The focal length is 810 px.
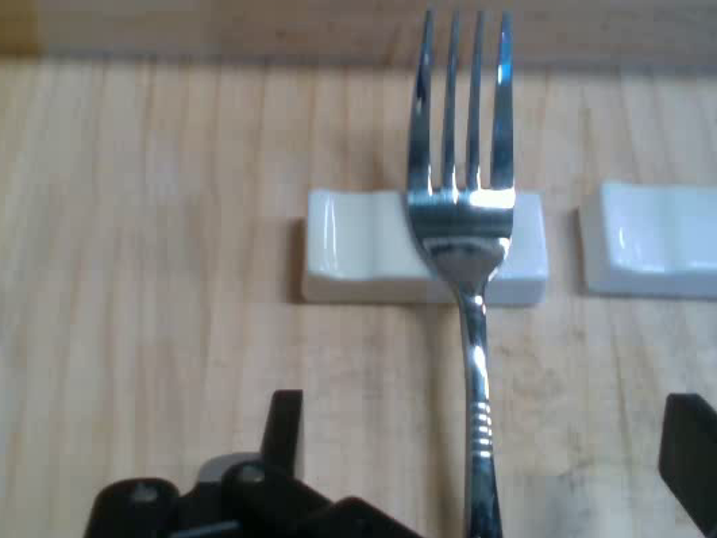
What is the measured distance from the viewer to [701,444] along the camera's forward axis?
15.6 centimetres

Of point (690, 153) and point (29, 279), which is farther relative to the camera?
point (690, 153)

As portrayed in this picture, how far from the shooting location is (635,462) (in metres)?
0.239

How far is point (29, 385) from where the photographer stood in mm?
242

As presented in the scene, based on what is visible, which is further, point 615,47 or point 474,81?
point 615,47

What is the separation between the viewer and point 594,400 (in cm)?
24.8

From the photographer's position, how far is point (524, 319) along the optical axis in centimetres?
25.9

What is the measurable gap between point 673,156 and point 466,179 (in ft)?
0.281

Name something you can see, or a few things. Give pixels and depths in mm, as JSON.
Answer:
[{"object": "silver fork", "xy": [462, 211], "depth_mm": 248}]

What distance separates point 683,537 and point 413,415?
0.263 ft

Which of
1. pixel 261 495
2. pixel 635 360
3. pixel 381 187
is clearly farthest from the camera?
pixel 381 187

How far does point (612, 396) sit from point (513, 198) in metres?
0.067

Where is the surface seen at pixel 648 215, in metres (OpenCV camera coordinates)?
(0.090, -0.017, 0.260)

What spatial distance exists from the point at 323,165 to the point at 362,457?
10.3cm

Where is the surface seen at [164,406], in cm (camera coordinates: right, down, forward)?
(-5.8, 4.1, 24.1)

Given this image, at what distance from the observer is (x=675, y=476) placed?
170mm

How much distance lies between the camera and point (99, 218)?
0.884 feet

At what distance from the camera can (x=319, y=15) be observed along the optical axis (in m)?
0.282
